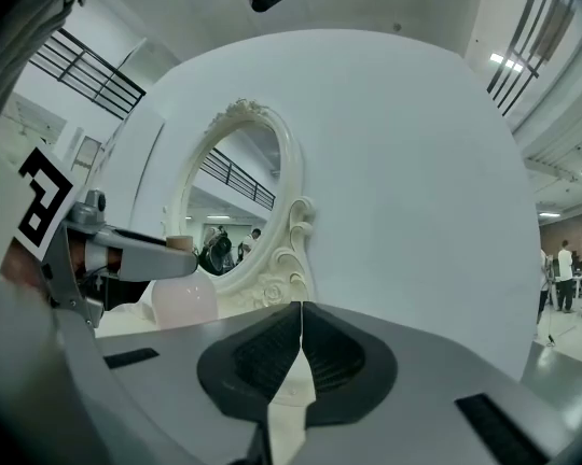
Who's closer to the camera, the spot at <174, 215> or the spot at <343, 346>?
the spot at <343, 346>

When you look at this photo, can you tell me which of the two, the spot at <331, 78> or the spot at <343, 285>, is positioned farther away from the camera that took it?
the spot at <331, 78>

Next, the distance between the spot at <420, 292> and the spot at <239, 149>.
71.3 cm

Report the depth difference of the spot at <239, 149> with respect to the spot at <255, 318>.
47.1 cm

How much is the distance from the spot at <331, 78> to the spot at <255, 318>?
74.0 cm

Taking depth into account, what's the distance between the spot at <343, 346> and the spot at <174, 215>?
70.8 cm

camera to the spot at <420, 292> distance pls
28.9 cm

